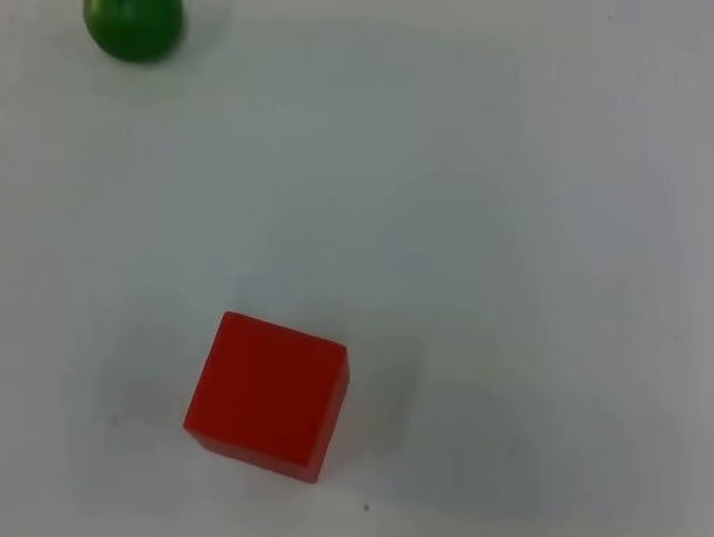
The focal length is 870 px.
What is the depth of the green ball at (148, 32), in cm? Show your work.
Actual span ≈ 4.2 cm
Edge pixels: (89, 32), (182, 32)
Span in the image = 182 − 89 = 93 px
Depth = focal length × actual span / span in the image = 870 × 4.2 / 93 = 39.3 cm
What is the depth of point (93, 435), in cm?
37.3
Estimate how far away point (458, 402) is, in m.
0.37
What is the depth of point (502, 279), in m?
0.38
